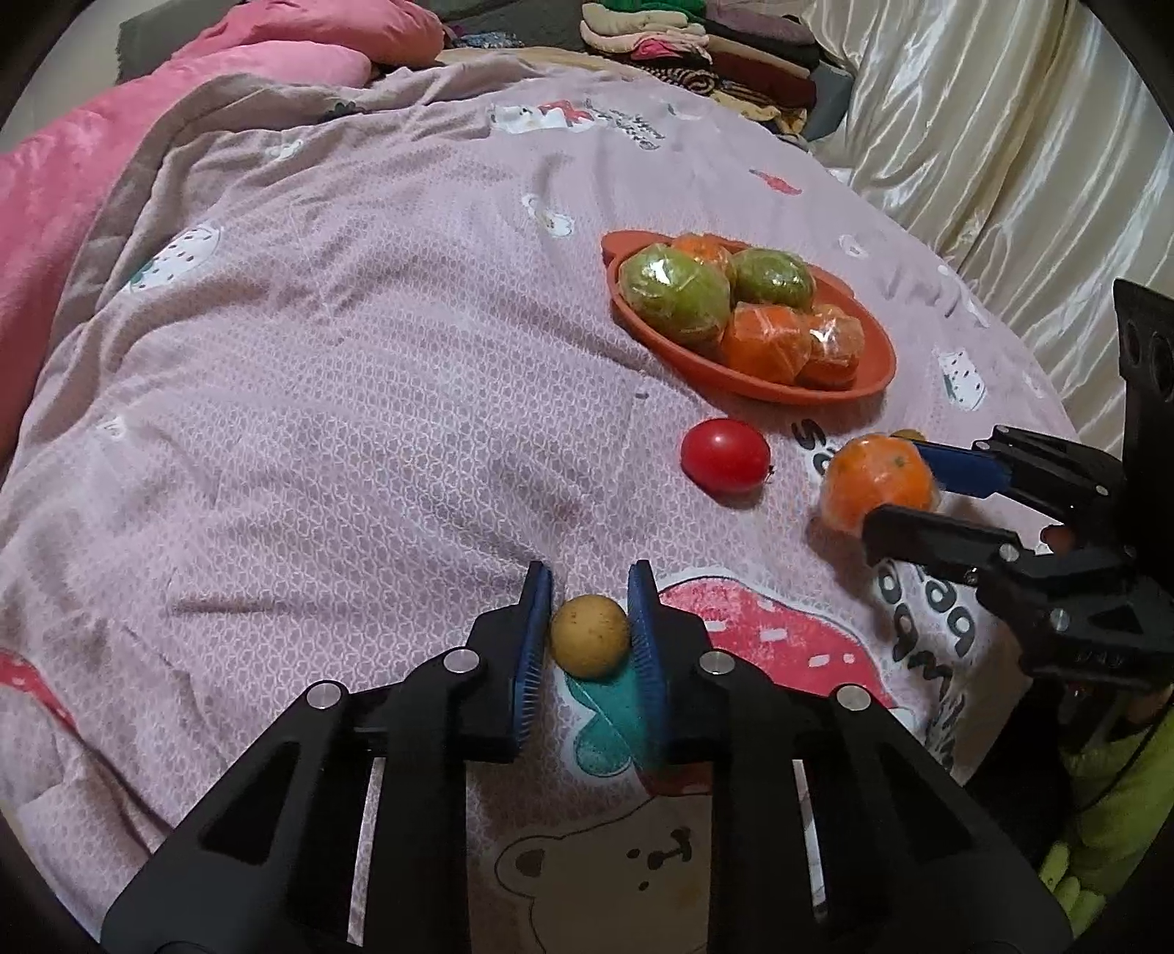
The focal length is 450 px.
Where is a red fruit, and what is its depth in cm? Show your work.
Pixel: (723, 455)
Edge pixels: (724, 418), (727, 495)
Apparent size = sqrt((727 - 724)^2 + (495 - 418)^2) = 77 px
Actual size: about 2.7 cm
Distance = focal length * actual size / apparent size = 450 * 2.7 / 77 = 15.8 cm
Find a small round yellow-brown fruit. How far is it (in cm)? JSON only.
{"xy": [588, 627], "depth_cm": 11.0}
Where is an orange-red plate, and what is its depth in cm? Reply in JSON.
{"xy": [878, 362], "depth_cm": 19.7}
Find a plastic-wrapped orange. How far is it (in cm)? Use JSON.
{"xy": [874, 468], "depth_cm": 12.4}
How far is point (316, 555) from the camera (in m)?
0.103
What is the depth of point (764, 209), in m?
0.308
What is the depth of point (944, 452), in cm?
13.3
